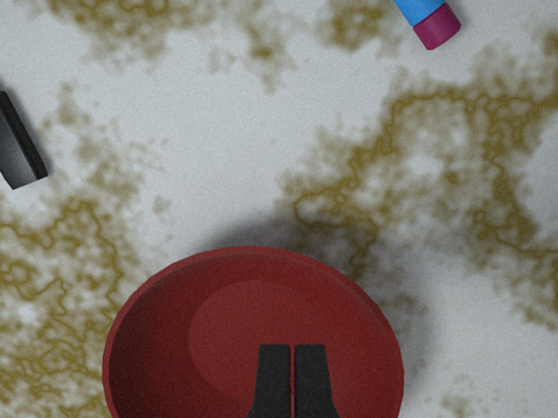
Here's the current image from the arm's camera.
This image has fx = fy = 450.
What three-part shift, in the hand's frame, reaches the plug, in metres? Use a full sentence. My fingers reach the plug once I move 0.120 m left, 0.056 m up and 0.084 m forward.
What three-part shift, in the hand's frame, reaches the surface at [11, 128], in metres? Use a full sentence. My fingers reach the surface at [11, 128] once I move 0.122 m left, 0.065 m up and 0.084 m forward.
What three-part shift, in the hand's frame, reaches the surface at [27, 70], in metres? Use a full sentence. My fingers reach the surface at [27, 70] once I move 0.116 m left, 0.089 m up and 0.093 m forward.
What three-part shift, in the hand's frame, reaches the surface at [477, 107], in metres? Use a full sentence. My fingers reach the surface at [477, 107] once I move 0.081 m right, 0.073 m up and 0.092 m forward.
